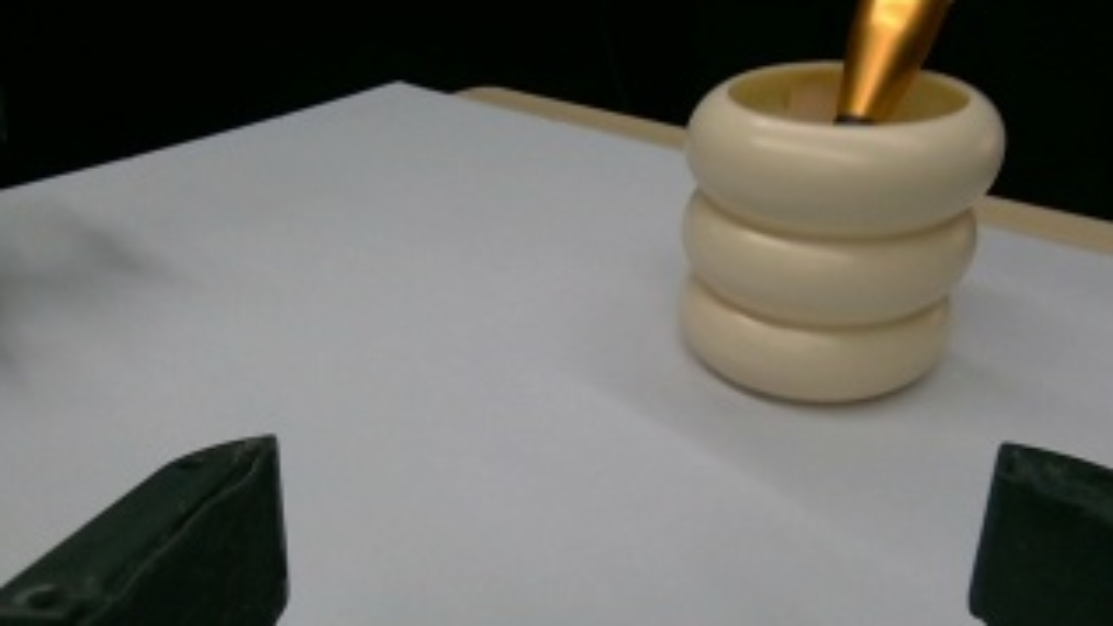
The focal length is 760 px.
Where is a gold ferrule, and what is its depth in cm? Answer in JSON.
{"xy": [876, 89], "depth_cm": 26.3}
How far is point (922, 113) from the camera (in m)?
0.27
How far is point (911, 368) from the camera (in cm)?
26.9
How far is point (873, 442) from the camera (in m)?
0.26
